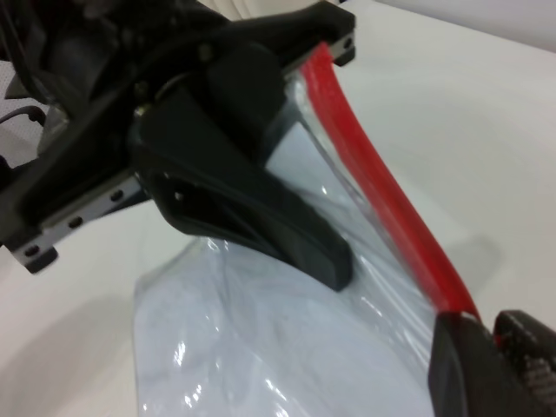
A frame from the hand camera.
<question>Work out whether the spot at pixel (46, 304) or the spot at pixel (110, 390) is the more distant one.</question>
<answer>spot at pixel (46, 304)</answer>
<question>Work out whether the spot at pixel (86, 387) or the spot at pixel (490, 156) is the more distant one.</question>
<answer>spot at pixel (86, 387)</answer>
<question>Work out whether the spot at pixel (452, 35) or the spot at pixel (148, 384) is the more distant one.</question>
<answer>spot at pixel (452, 35)</answer>
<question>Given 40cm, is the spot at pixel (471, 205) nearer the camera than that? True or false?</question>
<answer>true</answer>
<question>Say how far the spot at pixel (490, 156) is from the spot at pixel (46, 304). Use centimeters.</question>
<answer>37.8</answer>
